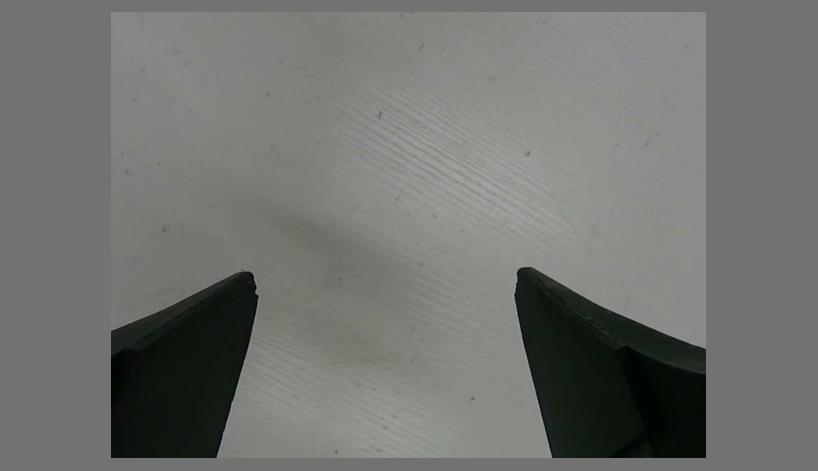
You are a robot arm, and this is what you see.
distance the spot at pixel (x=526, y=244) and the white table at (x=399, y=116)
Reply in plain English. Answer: Somewhere around 103mm.
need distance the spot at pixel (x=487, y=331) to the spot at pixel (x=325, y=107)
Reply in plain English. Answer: Best guess: 157mm.
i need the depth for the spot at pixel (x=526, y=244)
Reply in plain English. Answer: It's about 264mm away.
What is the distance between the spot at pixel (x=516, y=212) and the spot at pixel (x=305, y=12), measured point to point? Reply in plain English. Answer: approx 159mm
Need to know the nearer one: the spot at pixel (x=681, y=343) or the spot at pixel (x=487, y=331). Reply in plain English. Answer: Pretty sure it's the spot at pixel (x=681, y=343).
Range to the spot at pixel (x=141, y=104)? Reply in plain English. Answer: It's about 228mm away.
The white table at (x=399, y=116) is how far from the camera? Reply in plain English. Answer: It's 246mm away.
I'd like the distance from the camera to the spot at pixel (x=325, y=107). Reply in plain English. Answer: 240mm.
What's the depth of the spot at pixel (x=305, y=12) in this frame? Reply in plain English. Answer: The camera is 233mm from the spot at pixel (x=305, y=12).
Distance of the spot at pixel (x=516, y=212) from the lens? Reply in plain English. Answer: The spot at pixel (x=516, y=212) sits about 261mm away.
